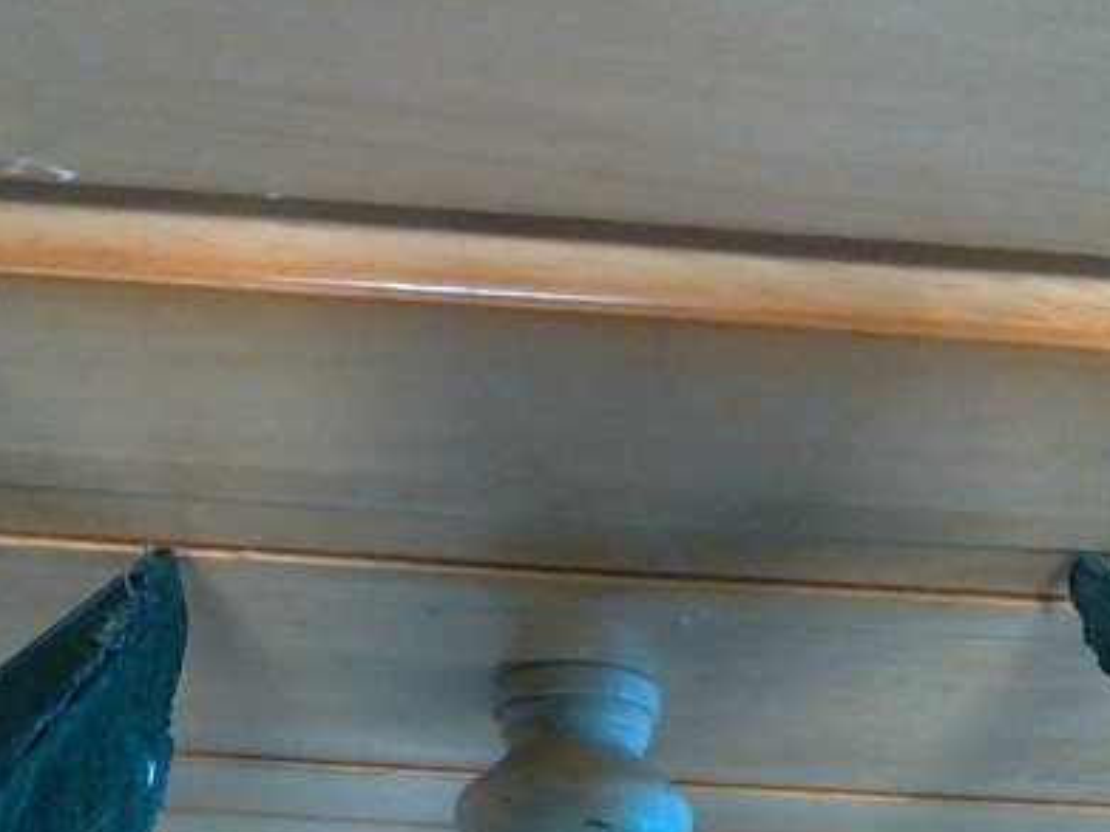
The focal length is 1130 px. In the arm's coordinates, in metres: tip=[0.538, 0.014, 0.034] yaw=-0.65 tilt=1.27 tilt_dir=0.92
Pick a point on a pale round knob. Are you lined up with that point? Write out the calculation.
Pale round knob: pixel (577, 805)
Where the gripper would land if lowered vertically: (624, 574)
Gap right in the picture ≈ -0.003 m
Gap up in the picture ≈ -0.011 m
Picture right, in the arm's axes = (cos(yaw), sin(yaw)) = (cos(-0.65), sin(-0.65)) = (0.796, -0.605)
Picture up, in the arm's axes = (-sin(yaw), cos(yaw)) = (0.605, 0.796)
Move = gap right × picture right + gap up × picture up = -0.003 × (0.796, -0.605) + (-0.011) × (0.605, 0.796) = (-0.009, -0.007) m
New position = tip + move = (0.538, 0.014) + (-0.009, -0.007) = (0.529, 0.007) m
Distance to move = √((-0.009)² + (-0.007)²) = 0.011 m
Lined up (within 0.02 m)? 0.011 < 0.02, so yes
